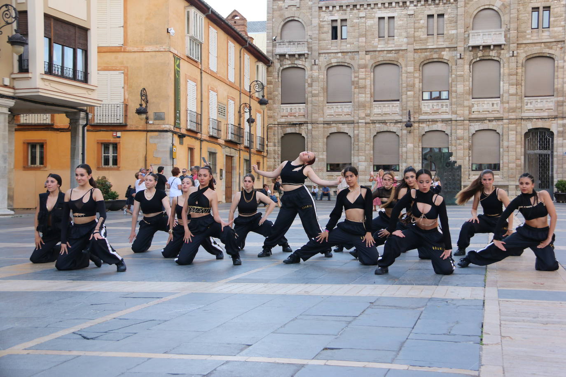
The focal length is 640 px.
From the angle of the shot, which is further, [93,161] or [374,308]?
[93,161]

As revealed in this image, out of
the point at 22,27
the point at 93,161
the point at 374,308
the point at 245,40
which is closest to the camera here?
the point at 374,308

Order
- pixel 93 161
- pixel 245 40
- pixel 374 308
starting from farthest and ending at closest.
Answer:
pixel 245 40 > pixel 93 161 > pixel 374 308

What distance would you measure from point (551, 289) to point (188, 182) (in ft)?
19.3

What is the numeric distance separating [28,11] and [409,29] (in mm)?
28039

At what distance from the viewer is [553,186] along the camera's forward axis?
41.9 m

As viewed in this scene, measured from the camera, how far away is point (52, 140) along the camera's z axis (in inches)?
1205

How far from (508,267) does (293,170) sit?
381 centimetres

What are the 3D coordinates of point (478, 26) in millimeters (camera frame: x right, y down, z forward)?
(13075, -10816, 42562)

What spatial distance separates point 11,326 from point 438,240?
5.67 meters

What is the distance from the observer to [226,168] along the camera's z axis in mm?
38344

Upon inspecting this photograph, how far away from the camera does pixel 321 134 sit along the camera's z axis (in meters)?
44.8

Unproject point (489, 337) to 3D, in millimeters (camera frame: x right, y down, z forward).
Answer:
(1661, 1195, 5105)

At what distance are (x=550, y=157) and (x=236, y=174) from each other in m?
20.7

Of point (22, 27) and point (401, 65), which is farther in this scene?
point (401, 65)

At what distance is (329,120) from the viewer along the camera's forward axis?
147 feet

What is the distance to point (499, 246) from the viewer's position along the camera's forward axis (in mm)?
9086

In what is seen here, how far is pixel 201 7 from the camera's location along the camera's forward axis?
33.3 metres

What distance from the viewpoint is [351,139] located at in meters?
44.4

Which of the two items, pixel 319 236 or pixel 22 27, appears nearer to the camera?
pixel 319 236

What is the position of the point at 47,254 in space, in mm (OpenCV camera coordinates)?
(-3895, 1092, 10508)

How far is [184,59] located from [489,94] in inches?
850

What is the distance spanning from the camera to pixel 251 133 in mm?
41531
